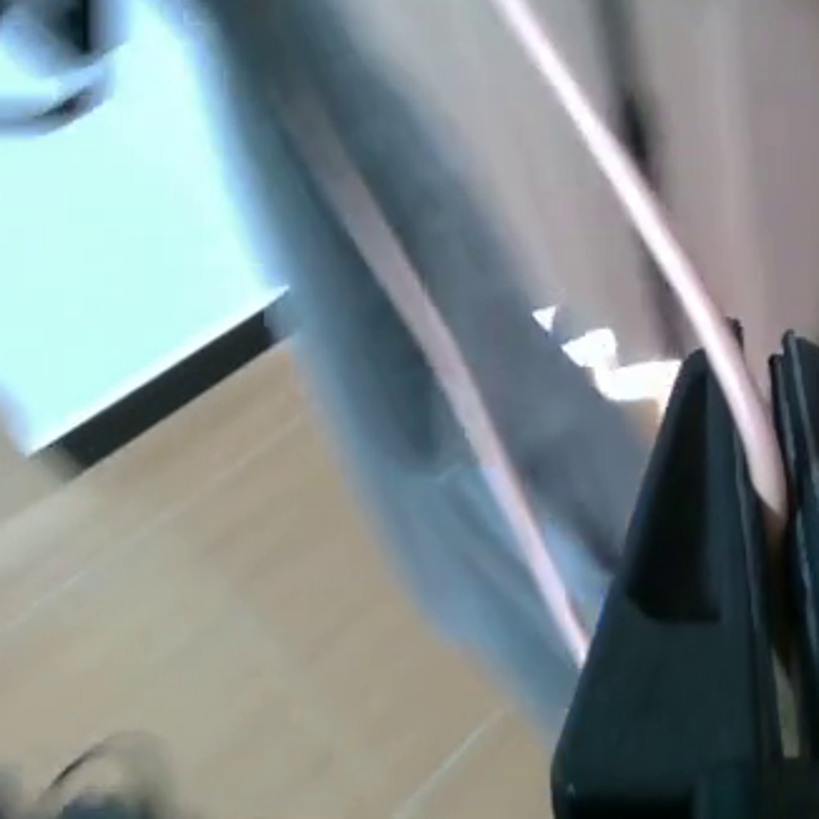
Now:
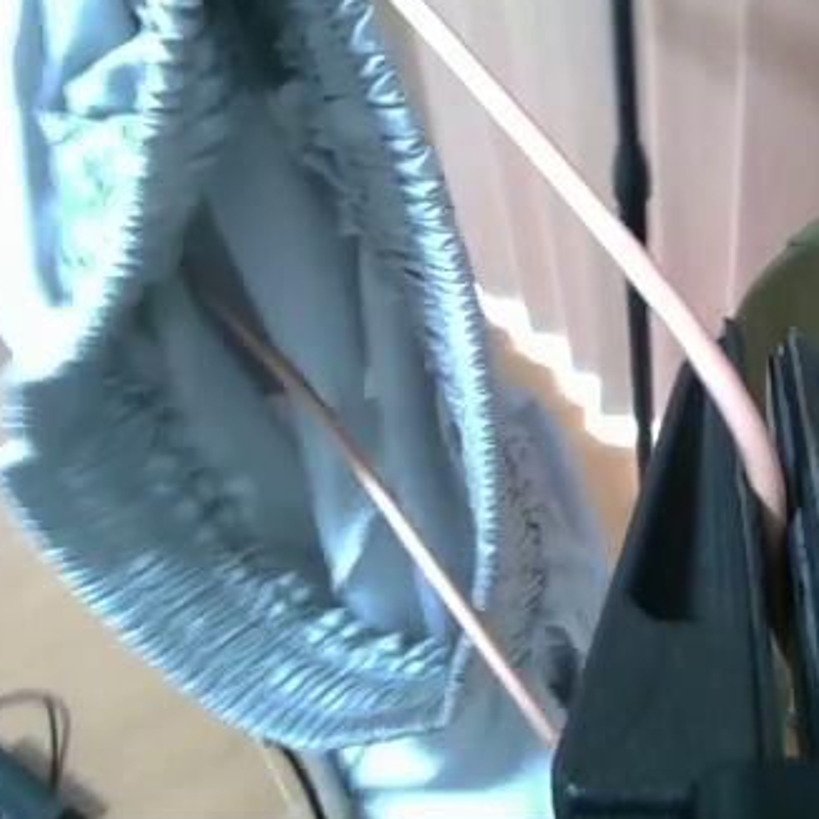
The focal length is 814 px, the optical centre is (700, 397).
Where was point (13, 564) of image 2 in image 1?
[62, 616]
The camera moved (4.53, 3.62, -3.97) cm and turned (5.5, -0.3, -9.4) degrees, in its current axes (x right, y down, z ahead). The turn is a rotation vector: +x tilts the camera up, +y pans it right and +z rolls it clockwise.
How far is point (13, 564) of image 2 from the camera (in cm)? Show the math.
Match in image 1: (62, 616)
Lens distortion: too large to triangulate
Depth by eye ≈ 144.1 cm
